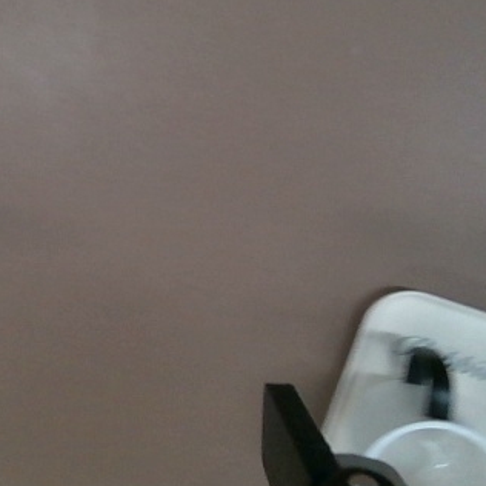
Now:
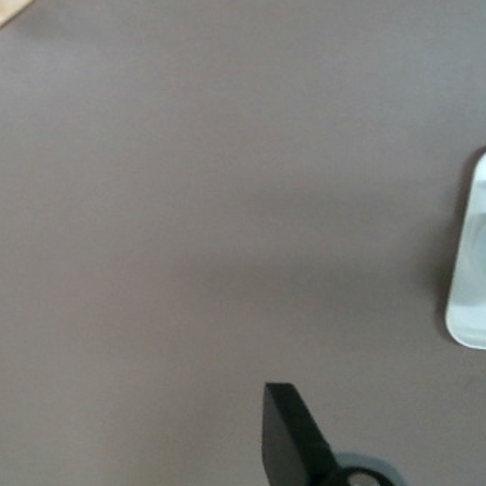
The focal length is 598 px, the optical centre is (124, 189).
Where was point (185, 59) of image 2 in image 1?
[31, 109]
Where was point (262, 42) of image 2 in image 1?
[123, 104]
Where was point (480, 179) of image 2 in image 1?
[374, 328]
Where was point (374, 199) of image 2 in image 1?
[233, 324]
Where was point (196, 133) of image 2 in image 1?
[31, 199]
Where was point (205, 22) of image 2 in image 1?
[59, 69]
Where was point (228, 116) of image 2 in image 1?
[70, 186]
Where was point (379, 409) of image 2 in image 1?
out of view
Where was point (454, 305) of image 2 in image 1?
hidden
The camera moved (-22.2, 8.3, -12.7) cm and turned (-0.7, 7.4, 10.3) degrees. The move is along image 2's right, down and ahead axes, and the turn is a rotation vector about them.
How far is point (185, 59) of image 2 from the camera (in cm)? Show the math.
Match in image 1: (31, 109)
Lens distortion: small
Without the rotation = (31, 109) rotated by (0.7, -7.4, -10.3) degrees = (-64, 125)
Parallax in x = -64 - 185 = -249 px
Pixels from centre = -64 - 124 = -188 px
Depth = (focal length * move right - pixels from centre * move ahead) / parallax = (598 * (-22.2) - (-188) * (-12.7)) / (-249) = (-13275.6 - 2387.6) / (-249) = -15663.2 / (-249) = 62.9 cm
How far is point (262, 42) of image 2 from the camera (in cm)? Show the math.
Match in image 1: (123, 104)
Lens distortion: small
Without the rotation = (123, 104) rotated by (0.7, -7.4, -10.3) degrees = (30, 104)
Parallax in x = 30 - 262 = -232 px
Pixels from centre = 30 - 124 = -94 px
Depth = (focal length * move right - pixels from centre * move ahead) / parallax = (598 * (-22.2) - (-94) * (-12.7)) / (-232) = (-13275.6 - 1193.8) / (-232) = -14469.4 / (-232) = 62.4 cm
